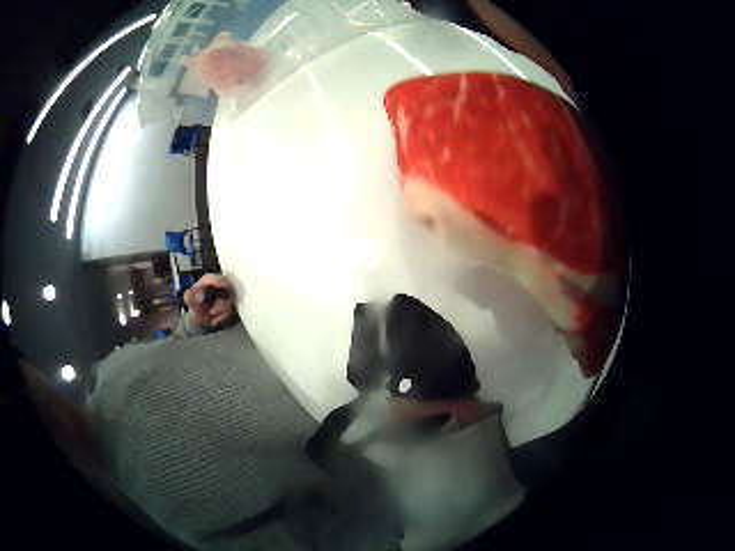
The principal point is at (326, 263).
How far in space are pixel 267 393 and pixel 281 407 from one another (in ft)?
0.08

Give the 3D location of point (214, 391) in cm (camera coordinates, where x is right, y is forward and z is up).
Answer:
(-13.8, 16.5, -15.9)

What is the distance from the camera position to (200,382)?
0.559 feet

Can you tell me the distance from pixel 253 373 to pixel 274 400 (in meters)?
0.05

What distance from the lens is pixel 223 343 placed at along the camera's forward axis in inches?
9.96

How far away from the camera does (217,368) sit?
0.652ft

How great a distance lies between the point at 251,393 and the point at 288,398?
47 mm

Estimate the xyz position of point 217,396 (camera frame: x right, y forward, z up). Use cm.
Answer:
(-13.2, 16.0, -16.1)

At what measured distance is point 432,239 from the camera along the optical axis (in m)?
0.08

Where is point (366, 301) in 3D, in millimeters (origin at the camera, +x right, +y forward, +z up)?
(27, 116, -26)

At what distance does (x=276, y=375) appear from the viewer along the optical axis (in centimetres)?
21.7

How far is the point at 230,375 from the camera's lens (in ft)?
0.64

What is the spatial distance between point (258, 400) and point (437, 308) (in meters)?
0.22

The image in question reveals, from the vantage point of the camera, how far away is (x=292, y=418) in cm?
16.2

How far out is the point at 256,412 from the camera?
158 mm

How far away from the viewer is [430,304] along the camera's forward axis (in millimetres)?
85
